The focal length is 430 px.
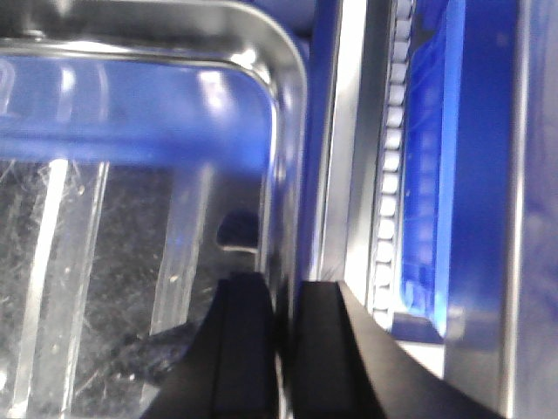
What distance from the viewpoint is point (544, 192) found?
9.4 cm

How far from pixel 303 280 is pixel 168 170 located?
0.096 m

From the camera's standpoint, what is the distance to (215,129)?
18.7cm

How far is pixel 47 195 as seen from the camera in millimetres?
193

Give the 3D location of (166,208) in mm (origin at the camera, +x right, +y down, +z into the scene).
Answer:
(-50, 6, 190)

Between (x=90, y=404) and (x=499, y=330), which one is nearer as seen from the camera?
(x=499, y=330)

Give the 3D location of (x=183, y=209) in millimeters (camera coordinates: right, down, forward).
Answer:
(-42, 6, 189)

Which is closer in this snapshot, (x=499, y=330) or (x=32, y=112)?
(x=499, y=330)

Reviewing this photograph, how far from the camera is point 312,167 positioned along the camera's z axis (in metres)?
0.156

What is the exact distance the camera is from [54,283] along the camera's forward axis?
0.186 m

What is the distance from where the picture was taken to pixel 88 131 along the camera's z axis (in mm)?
193

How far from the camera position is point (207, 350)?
89 mm

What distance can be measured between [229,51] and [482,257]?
4.91 inches

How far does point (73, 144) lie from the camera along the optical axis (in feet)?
0.639

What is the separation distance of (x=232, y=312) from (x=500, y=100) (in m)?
0.081

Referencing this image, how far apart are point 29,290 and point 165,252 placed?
0.061 meters

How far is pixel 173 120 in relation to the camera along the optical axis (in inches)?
7.49

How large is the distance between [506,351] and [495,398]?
11mm

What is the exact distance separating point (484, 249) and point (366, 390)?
1.96 inches

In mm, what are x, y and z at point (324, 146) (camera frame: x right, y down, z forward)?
(17, -18, 156)

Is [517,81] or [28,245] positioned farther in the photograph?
[28,245]
